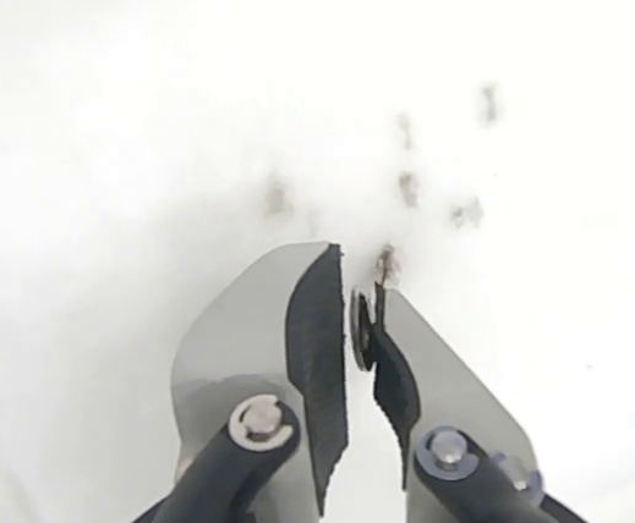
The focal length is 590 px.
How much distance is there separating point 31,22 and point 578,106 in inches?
4.90

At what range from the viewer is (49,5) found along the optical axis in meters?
0.11

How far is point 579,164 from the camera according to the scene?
154mm

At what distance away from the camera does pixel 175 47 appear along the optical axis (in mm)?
116

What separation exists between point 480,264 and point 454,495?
83 millimetres

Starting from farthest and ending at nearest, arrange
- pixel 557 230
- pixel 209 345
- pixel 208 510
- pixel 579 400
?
pixel 579 400 > pixel 557 230 > pixel 209 345 > pixel 208 510

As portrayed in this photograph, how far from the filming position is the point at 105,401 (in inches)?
5.18

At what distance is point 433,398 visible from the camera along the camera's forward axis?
9.9 centimetres

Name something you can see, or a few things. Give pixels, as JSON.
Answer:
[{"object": "small metal key", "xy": [366, 324]}]

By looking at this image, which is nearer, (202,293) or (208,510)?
(208,510)

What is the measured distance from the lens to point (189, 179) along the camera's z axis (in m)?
0.12

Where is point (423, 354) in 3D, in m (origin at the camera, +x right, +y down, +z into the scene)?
(0.020, 0.018, 0.109)

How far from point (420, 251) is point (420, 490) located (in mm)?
73

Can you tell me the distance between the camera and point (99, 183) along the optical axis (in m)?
0.12

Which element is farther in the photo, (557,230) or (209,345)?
(557,230)

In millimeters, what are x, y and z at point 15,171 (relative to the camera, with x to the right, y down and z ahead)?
(-55, -16, 113)

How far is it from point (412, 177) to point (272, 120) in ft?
0.12

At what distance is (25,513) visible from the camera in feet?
0.44
